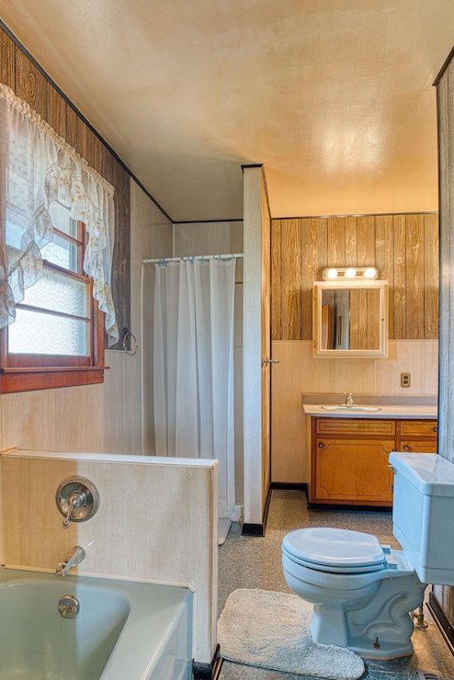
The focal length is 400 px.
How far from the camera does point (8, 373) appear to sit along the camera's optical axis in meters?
1.55

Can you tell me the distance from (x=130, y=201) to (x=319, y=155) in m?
1.29

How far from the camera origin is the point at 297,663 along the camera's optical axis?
4.95 feet

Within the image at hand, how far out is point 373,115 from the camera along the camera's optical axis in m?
2.26

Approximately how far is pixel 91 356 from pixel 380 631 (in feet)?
6.28

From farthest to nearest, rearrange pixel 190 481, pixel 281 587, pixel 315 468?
pixel 315 468 > pixel 281 587 > pixel 190 481

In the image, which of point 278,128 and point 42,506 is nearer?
point 42,506

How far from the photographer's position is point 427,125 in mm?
2359

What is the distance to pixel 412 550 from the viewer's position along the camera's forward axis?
1.54 meters

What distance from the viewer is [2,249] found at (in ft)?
4.98

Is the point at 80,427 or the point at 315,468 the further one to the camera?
the point at 315,468

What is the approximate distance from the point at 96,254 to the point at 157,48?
0.93 meters

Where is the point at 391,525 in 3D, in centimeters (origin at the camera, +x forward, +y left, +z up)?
(288, -121, -137)

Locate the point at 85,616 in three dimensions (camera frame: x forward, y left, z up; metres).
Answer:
(1.36, 0.50, -0.99)

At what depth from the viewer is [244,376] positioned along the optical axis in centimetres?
276

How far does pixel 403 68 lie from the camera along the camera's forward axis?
190cm

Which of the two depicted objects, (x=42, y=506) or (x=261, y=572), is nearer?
(x=42, y=506)

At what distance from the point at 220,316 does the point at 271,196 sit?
1.18 meters

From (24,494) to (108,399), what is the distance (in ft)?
3.18

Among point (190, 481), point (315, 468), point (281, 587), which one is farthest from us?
point (315, 468)

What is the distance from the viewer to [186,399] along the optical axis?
2916mm

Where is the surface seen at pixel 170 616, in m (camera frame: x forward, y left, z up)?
(1.24, 0.18, -0.90)

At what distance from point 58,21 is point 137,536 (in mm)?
1967
